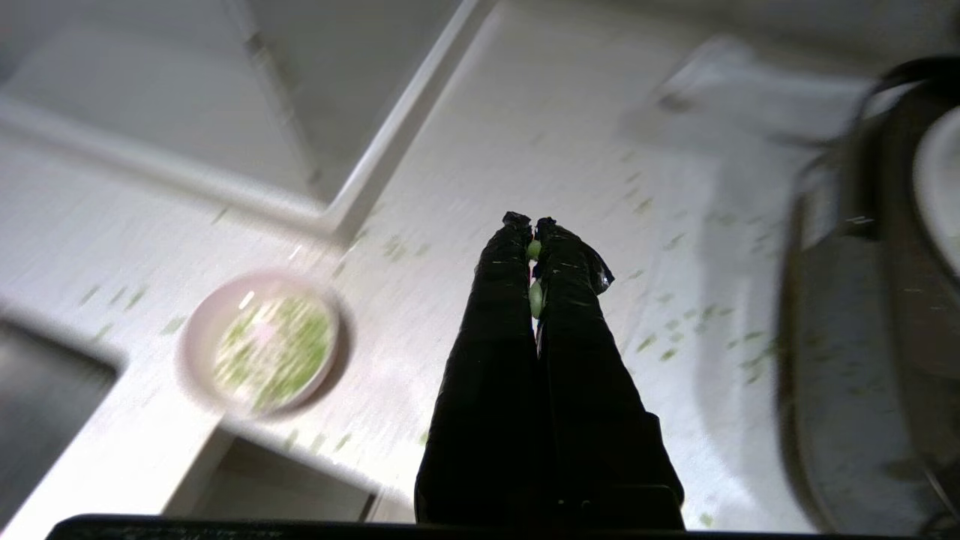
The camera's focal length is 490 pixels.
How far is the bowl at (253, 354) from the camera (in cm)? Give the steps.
Physical size ≈ 13.2 cm
Opposite edges: (227, 410), (292, 275)
Size in the image = √((292 − 227)² + (410 − 275)²) = 150 px
Depth = focal length × physical size / size in the image = 490 × 13.2 / 150 = 43.1 cm
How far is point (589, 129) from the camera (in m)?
0.567
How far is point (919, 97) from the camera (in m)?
0.336
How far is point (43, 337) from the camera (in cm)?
44.6
